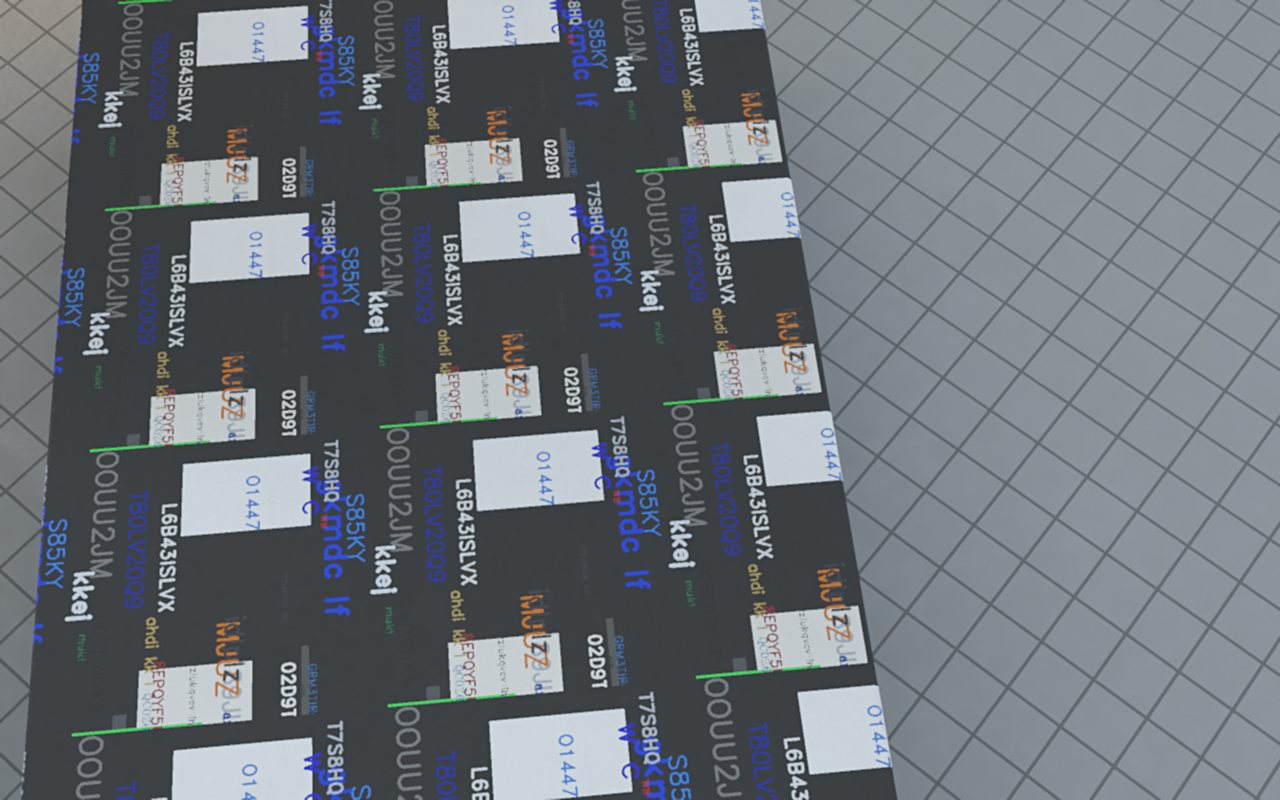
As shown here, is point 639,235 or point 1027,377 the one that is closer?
point 639,235

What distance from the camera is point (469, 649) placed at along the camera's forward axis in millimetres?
290

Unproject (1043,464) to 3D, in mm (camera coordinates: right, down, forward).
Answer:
(97, 16, 378)

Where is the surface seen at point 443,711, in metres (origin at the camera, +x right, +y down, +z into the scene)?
(-0.036, 0.056, 0.284)

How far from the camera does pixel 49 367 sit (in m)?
0.385

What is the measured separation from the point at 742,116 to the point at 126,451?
0.485 feet

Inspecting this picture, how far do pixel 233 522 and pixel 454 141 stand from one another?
97 mm

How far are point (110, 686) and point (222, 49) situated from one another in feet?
0.480

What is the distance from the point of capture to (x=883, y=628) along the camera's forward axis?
1.176 ft

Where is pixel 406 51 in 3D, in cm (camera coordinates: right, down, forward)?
(-5.2, -7.8, 35.2)

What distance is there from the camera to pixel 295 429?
1.015 feet

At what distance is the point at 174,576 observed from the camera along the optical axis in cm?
29.5

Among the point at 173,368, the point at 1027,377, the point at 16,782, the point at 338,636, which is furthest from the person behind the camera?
the point at 1027,377

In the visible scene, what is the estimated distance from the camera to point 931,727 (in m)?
0.348

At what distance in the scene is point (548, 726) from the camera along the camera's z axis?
0.930ft

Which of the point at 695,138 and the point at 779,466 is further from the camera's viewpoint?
the point at 695,138

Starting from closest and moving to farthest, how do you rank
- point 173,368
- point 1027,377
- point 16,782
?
1. point 173,368
2. point 16,782
3. point 1027,377

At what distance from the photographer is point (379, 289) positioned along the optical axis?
1.063 feet

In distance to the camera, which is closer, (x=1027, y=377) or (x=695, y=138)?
(x=695, y=138)

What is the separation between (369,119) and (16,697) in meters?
0.150

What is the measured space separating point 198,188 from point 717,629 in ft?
0.479

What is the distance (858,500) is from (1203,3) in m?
0.187

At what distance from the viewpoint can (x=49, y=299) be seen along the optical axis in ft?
1.291
